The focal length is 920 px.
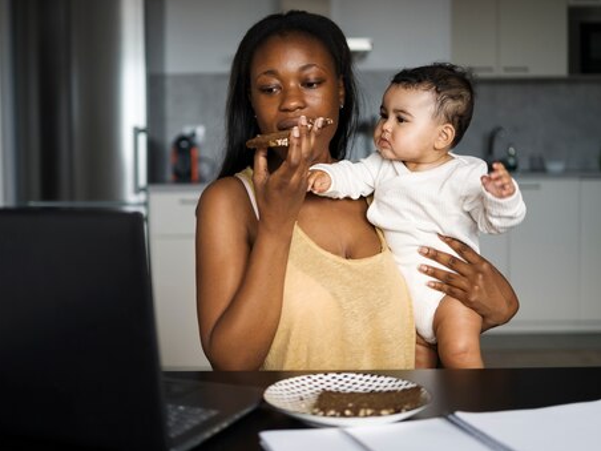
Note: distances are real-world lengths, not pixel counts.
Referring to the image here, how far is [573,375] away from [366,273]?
0.51 m

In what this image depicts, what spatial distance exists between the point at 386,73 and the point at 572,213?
138 centimetres

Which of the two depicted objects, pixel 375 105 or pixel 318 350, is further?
pixel 375 105

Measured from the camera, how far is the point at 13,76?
4827mm

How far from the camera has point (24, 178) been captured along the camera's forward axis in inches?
189

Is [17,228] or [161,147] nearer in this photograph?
[17,228]

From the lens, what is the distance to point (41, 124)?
4800 millimetres

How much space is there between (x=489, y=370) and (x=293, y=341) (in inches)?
18.1

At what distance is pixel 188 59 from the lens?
223 inches

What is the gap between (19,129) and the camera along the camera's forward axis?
482cm

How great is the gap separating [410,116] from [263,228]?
0.54 meters

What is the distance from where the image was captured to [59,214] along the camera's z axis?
0.83 m

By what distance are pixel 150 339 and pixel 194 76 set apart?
499 centimetres

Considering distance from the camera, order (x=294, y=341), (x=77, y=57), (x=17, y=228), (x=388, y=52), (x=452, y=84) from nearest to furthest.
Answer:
(x=17, y=228) → (x=294, y=341) → (x=452, y=84) → (x=77, y=57) → (x=388, y=52)

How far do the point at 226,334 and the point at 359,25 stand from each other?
4.33m

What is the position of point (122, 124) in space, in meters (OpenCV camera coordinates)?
(-0.93, -0.53, 4.80)

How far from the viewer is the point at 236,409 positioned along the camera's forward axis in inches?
40.0

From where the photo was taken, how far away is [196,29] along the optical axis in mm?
5641

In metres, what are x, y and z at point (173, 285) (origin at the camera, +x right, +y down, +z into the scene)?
(-0.67, 0.32, 4.85)

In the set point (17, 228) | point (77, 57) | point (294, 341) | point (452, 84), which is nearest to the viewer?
point (17, 228)

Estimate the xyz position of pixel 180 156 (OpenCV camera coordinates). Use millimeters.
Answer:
(-686, -394, 5215)

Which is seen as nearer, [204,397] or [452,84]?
[204,397]

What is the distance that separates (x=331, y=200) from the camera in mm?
1841
